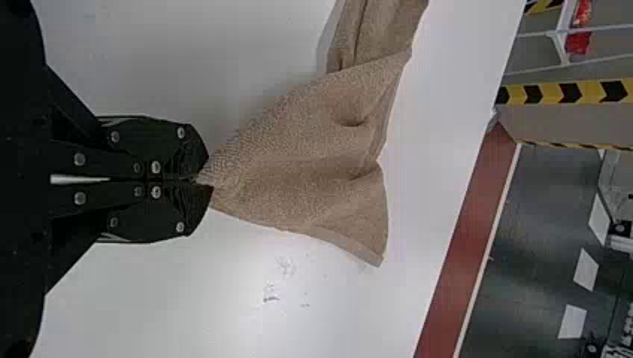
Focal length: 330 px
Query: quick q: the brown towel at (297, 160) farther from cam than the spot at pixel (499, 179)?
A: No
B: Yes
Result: A
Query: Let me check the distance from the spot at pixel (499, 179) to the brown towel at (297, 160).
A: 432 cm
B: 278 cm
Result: B
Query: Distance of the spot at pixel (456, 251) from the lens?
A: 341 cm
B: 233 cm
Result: B
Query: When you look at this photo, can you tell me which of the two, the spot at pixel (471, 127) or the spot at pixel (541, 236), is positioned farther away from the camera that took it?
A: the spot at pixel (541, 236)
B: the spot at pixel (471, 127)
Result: A
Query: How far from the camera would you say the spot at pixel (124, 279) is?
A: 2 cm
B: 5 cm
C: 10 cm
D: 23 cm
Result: D
